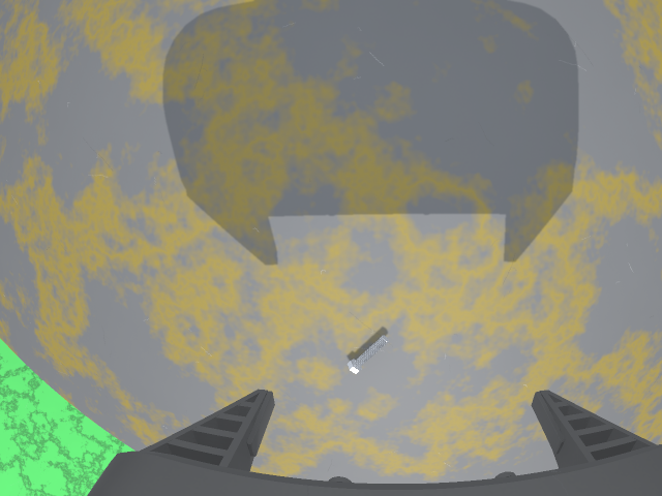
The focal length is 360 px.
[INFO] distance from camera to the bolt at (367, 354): 0.15 m.
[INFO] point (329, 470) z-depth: 0.19 m.
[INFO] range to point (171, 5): 0.12 m.
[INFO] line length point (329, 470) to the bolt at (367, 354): 0.10 m.
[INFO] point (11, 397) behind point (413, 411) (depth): 0.22 m.
